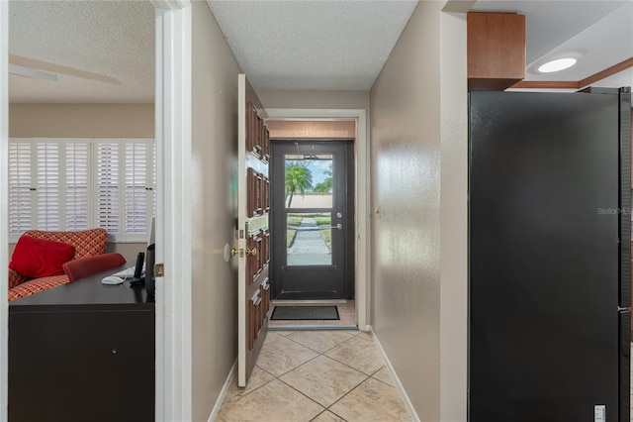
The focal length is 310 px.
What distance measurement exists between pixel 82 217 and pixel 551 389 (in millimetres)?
4391

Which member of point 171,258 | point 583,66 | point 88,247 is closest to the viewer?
point 171,258

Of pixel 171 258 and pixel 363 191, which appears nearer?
pixel 171 258

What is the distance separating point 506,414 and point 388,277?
107 cm

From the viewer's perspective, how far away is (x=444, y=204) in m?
1.43

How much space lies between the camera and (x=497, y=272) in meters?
1.43

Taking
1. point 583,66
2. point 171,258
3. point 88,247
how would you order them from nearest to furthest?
point 171,258
point 583,66
point 88,247

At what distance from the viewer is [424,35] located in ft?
5.24

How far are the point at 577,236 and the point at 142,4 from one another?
8.53 feet

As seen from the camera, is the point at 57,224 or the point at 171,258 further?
the point at 57,224

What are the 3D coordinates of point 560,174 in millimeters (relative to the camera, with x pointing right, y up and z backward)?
(1131, 168, -1425)

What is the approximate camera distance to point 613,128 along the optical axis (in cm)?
143

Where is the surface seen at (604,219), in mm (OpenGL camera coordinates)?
(1353, -39, -1440)

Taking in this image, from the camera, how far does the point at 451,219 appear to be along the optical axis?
4.69 feet

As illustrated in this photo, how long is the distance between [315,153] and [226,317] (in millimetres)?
2400

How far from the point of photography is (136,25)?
6.50ft

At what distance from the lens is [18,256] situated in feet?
10.2

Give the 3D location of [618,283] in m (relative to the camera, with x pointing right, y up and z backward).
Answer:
(1.42, -0.34, -1.45)

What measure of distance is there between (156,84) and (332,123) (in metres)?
2.72

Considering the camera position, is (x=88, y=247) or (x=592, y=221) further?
(x=88, y=247)

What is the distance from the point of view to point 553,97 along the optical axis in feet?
4.64

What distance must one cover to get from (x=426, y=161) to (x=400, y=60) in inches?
33.9

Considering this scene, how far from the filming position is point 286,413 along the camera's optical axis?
72.5 inches
